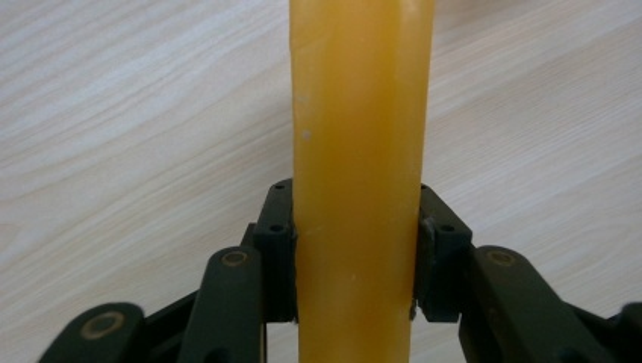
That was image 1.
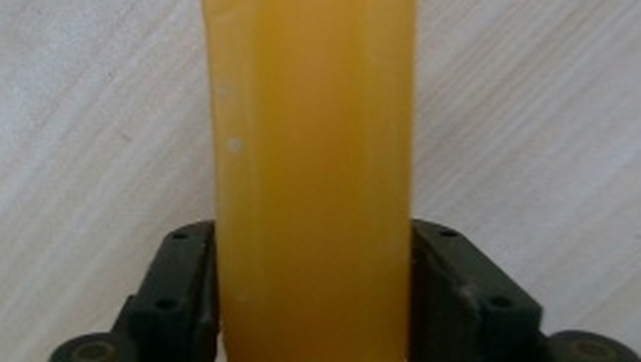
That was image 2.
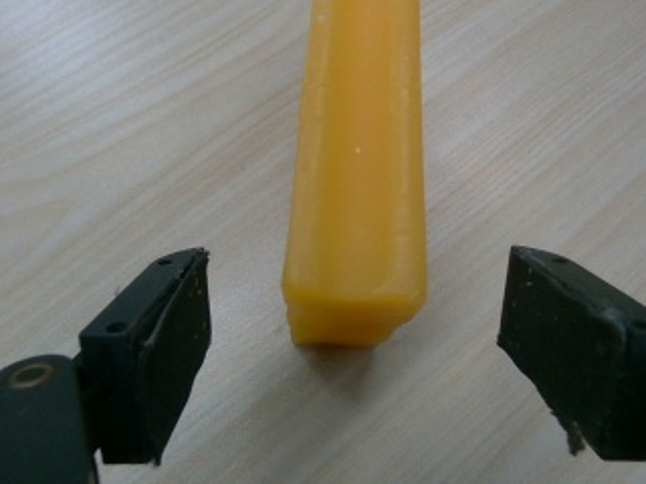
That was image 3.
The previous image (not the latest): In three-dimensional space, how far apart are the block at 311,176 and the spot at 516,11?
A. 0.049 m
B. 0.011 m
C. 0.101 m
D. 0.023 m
C.
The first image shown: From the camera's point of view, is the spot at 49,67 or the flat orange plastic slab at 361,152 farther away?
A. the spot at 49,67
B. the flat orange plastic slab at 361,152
A.
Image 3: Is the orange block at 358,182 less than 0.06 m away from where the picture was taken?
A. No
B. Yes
A.
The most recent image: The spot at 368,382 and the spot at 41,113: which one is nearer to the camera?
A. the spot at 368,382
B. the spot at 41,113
A.
